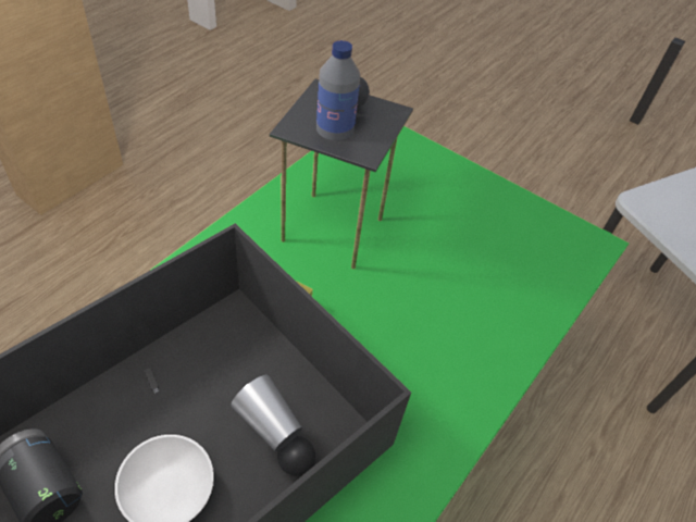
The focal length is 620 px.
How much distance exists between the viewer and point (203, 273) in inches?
40.16

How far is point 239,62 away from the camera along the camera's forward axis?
106.32 inches

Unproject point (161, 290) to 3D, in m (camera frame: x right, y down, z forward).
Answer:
(-0.298, 0.048, 0.968)

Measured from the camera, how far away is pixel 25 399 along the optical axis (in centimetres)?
89.7

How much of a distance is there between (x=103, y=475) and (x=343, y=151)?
0.613 m

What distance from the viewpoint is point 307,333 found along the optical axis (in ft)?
3.244

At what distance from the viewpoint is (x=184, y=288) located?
1.007 m

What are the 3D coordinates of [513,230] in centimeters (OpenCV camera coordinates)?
(33.9, -6.4, 129.1)

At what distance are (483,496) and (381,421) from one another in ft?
2.884

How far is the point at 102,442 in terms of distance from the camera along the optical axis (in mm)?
918

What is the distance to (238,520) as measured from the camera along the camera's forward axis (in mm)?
866

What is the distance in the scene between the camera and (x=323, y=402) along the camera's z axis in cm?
99.6

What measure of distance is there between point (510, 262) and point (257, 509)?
2.202 feet

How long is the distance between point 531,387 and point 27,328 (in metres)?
1.456

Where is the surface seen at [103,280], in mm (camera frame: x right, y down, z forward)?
(-762, 59, 1877)

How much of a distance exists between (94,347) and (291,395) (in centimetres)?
32.2

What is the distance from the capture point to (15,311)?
1.774 m
